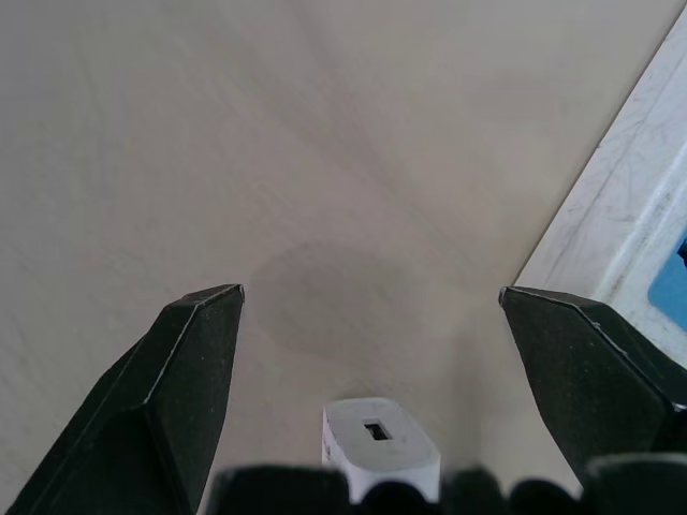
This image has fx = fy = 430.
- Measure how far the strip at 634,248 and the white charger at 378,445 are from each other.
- 0.089 metres.
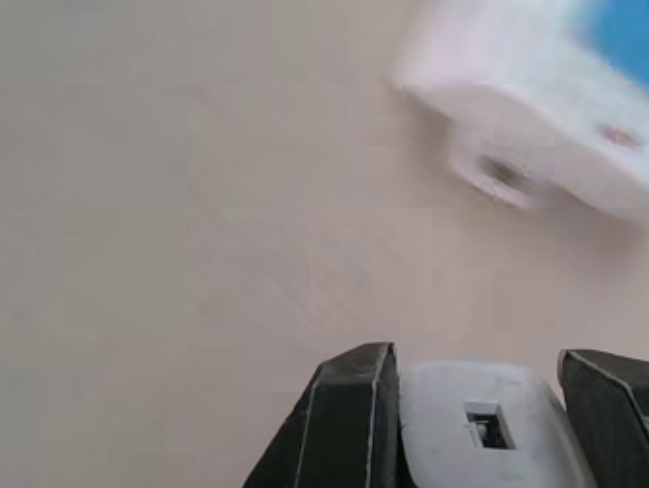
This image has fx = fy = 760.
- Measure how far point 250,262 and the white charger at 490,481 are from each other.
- 0.081 metres.
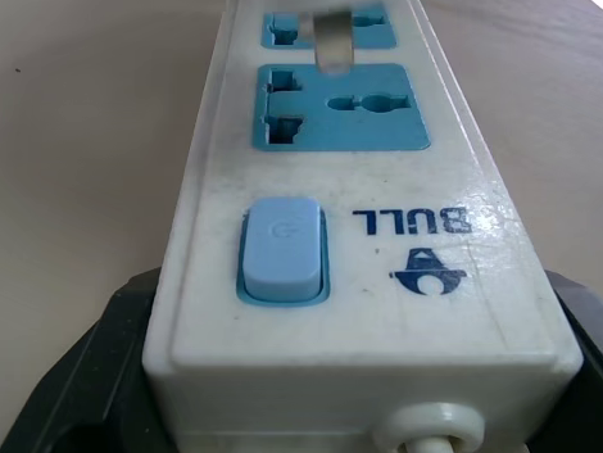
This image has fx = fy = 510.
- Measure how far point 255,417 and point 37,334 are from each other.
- 0.055 metres.
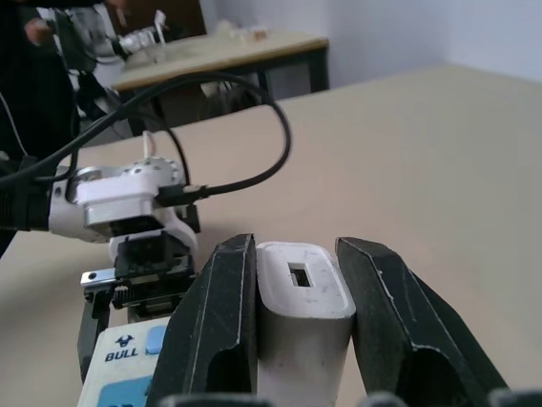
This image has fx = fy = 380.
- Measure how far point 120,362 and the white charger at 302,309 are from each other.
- 0.151 metres.
